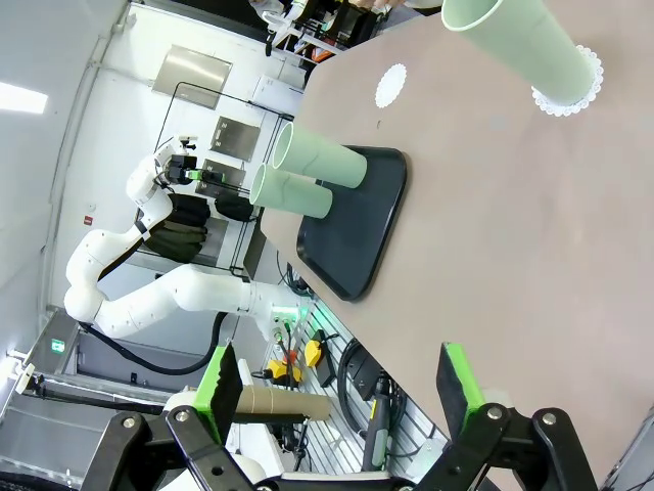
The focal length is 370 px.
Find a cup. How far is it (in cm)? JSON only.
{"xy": [302, 152], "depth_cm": 59.9}
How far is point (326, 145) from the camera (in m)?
0.62
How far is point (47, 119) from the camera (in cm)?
255.4
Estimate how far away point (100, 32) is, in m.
2.83
